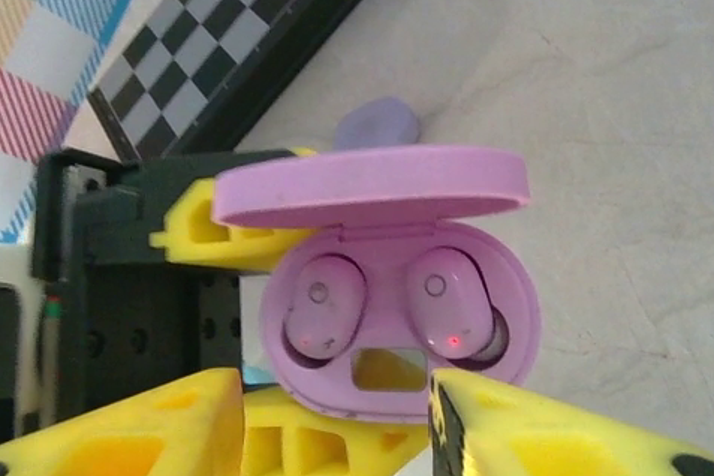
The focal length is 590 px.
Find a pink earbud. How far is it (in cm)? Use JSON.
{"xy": [324, 316], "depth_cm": 12.0}
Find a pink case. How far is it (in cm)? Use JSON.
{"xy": [383, 204], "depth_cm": 9.6}
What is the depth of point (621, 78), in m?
0.34
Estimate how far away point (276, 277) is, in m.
0.13
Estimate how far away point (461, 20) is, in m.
0.42
